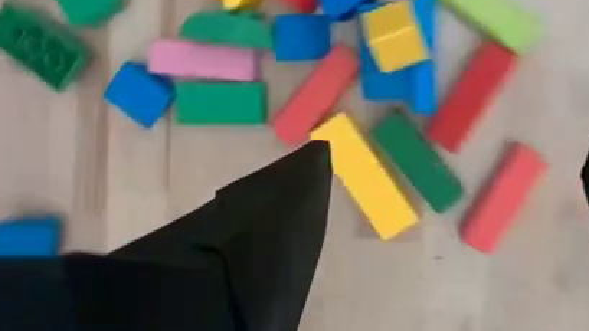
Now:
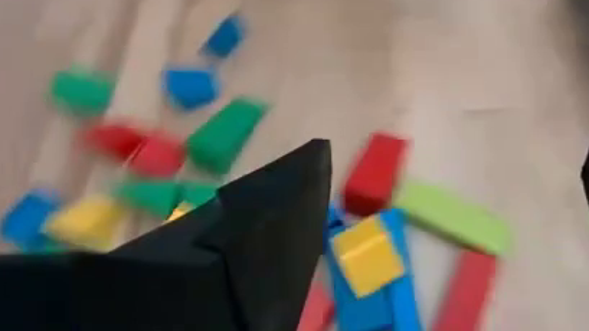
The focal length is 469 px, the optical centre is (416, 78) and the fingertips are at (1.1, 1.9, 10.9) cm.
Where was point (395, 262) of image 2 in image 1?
[420, 49]
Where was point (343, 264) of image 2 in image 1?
[371, 45]
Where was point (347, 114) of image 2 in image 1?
out of view
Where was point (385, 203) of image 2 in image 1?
out of view
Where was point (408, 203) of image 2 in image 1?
out of view
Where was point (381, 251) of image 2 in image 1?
[408, 39]
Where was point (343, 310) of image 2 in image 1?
[368, 77]
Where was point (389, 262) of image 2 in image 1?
[414, 49]
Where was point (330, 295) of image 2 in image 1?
[355, 62]
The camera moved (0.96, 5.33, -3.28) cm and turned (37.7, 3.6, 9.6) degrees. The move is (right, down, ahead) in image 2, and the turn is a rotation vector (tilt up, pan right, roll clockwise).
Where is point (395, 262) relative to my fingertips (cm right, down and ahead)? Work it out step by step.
Same point in image 1: (420, 49)
Lens distortion: small
Without the rotation = (420, 49) rotated by (-37.7, -3.6, -9.6) degrees = (412, 397)
Disparity in y = 397 - 262 = 135 px
Pixels from centre = 397 - 78 = 319 px
Depth = (focal length * move down - pixels from centre * move ahead) / disparity = (469 * 5.33 - 319 * (-3.28)) / 135 = (2499.77 - (-1046.32)) / 135 = 3546.09 / 135 = 26.3 cm
Right of the camera = (x - centre x) * depth / focal length = (395 - 416) * 26.3 / 469 = -1.2 cm
Down from the camera = (y - centre y) * depth / focal length = (262 - 78) * 26.3 / 469 = 10.3 cm
Offset = (right, down, depth) - fingertips = (-1.2, 10.3, 26.3) - (1.1, 1.9, 10.9) = (-2.3, 8.4, 15.4) cm
Between the fingers? no
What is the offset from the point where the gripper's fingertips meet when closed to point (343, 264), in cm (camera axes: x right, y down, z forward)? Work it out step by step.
Same point in image 1: (371, 45)
Lens distortion: small
Without the rotation = (371, 45) rotated by (-37.7, -3.6, -9.6) degrees = (352, 404)
Disparity in y = 404 - 264 = 140 px
Pixels from centre = 404 - 78 = 326 px
Depth = (focal length * move down - pixels from centre * move ahead) / disparity = (469 * 5.33 - 326 * (-3.28)) / 140 = (2499.77 - (-1069.28)) / 140 = 3569.05 / 140 = 25.5 cm
Right of the camera = (x - centre x) * depth / focal length = (343 - 416) * 25.5 / 469 = -4.0 cm
Down from the camera = (y - centre y) * depth / focal length = (264 - 78) * 25.5 / 469 = 10.1 cm
Offset = (right, down, depth) - fingertips = (-4.0, 10.1, 25.5) - (1.1, 1.9, 10.9) = (-5.1, 8.2, 14.6) cm
Between the fingers? no
